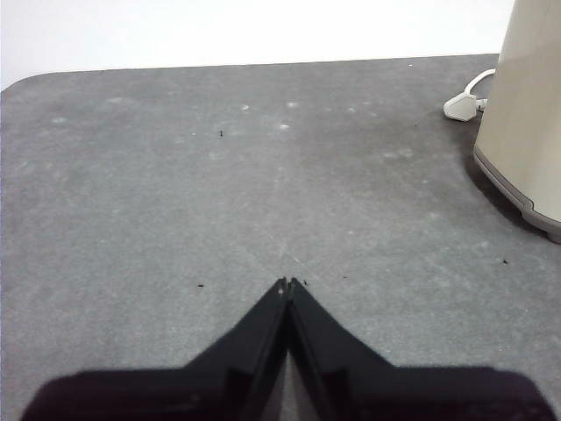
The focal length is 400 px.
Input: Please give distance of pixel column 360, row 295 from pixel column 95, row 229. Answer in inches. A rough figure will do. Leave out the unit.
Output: 9
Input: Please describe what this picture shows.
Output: The picture shows a dark gripper in front of a mostly bare grey surface, with a partly visible cream-coloured object and a white plug on a cord at the right.
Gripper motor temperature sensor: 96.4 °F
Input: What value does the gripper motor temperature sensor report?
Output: The gripper motor temperature sensor reports 96.4 °F.
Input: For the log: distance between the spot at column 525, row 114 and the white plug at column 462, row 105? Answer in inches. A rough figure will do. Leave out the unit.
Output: 8
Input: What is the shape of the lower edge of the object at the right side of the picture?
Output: Rounded and curved
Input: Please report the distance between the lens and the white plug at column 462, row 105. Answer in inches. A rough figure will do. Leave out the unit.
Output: 19
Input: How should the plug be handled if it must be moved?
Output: Grip its body, not the cord.
